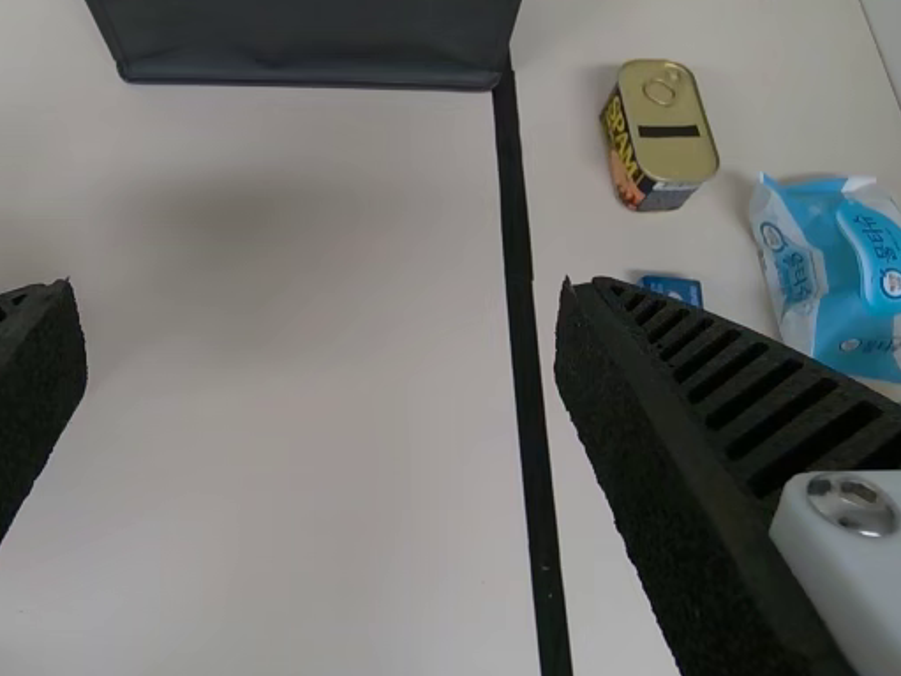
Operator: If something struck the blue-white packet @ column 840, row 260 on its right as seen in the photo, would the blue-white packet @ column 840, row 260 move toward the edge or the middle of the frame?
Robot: the middle
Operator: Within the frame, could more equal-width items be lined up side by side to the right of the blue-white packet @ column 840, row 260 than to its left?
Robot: no
